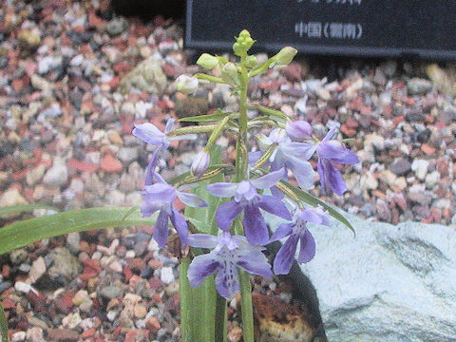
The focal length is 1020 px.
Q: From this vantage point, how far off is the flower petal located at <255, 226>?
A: Approximately 383 millimetres
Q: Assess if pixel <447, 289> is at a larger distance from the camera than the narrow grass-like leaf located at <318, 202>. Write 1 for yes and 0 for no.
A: 1
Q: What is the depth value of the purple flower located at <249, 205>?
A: Approximately 382 millimetres
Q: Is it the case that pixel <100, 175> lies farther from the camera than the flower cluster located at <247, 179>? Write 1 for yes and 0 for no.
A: 1
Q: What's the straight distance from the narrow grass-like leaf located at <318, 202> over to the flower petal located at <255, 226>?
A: Approximately 39 millimetres
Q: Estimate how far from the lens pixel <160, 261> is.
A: Approximately 562 millimetres
